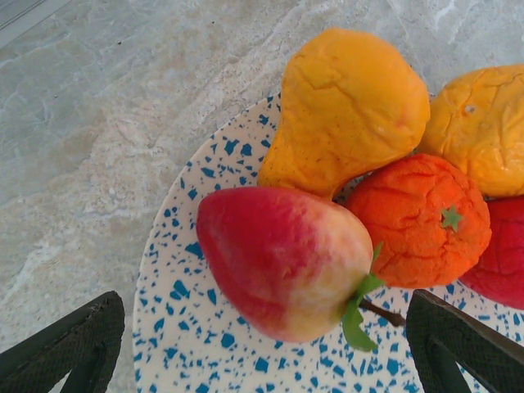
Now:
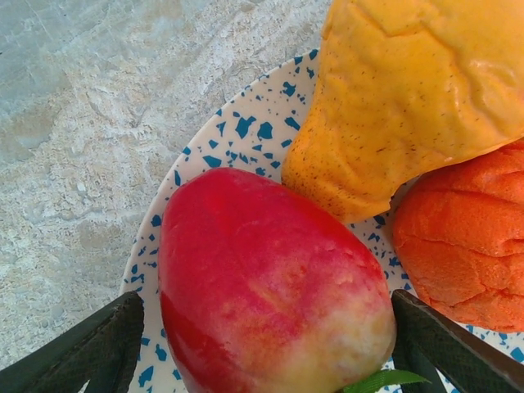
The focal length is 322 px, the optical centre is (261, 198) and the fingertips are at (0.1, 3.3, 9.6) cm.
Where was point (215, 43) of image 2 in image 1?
[210, 87]
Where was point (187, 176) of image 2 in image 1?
[190, 182]
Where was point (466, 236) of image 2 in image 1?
[378, 217]
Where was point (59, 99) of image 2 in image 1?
[97, 128]
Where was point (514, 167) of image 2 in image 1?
[408, 170]
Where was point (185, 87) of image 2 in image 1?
[187, 118]
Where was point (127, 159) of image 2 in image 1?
[145, 171]
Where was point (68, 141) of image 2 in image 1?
[102, 158]
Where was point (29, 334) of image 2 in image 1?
[73, 297]
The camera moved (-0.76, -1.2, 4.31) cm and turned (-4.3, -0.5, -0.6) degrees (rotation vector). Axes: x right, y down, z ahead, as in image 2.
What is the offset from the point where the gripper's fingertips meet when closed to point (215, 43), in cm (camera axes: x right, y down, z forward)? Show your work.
Match in image 1: (210, 87)
Lens distortion: small
Corrected for the turn = (210, 87) rotated by (4.3, 0.5, 0.6) degrees = (213, 59)
Disparity in y = 59 − 43 = 16 px
Pixels from centre = 59 − 198 = -139 px
Depth = (focal length × move down − pixels from centre × move ahead) ÷ disparity = (322 × (-1.2) − (-139) × 4.31) ÷ 16 = (-386.4 − (-599.09)) ÷ 16 = 212.69 ÷ 16 = 13.3 cm
Right of the camera = (x − centre x) × depth ÷ focal length = (215 − 261) × 13.3 ÷ 322 = -1.9 cm
Down from the camera = (y − centre y) × depth ÷ focal length = (43 − 198) × 13.3 ÷ 322 = -6.4 cm
From the fingertips = (right, down, depth) − fingertips = (-1.9, -6.4, 13.3) − (0.1, 3.3, 9.6) = (-2.0, -9.7, 3.7) cm
Is that point where the fingertips would close? no
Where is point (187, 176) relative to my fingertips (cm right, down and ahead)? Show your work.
Match in image 1: (190, 182)
Lens distortion: small
Corrected for the turn = (190, 182) rotated by (4.3, 0.5, 0.6) degrees = (193, 157)
Disparity in y = 157 − 176 = -19 px
Pixels from centre = 157 − 198 = -41 px
Depth = (focal length × move down − pixels from centre × move ahead) ÷ disparity = (322 × (-1.2) − (-41) × 4.31) ÷ (-19) = (-386.4 − (-176.71)) ÷ (-19) = -209.69 ÷ (-19) = 11.0 cm
Right of the camera = (x − centre x) × depth ÷ focal length = (187 − 261) × 11.0 ÷ 322 = -2.5 cm
Down from the camera = (y − centre y) × depth ÷ focal length = (176 − 198) × 11.0 ÷ 322 = -0.8 cm
From the fingertips = (right, down, depth) − fingertips = (-2.5, -0.8, 11.0) − (0.1, 3.3, 9.6) = (-2.6, -4.1, 1.4) cm
Is that point where the fingertips would close? no
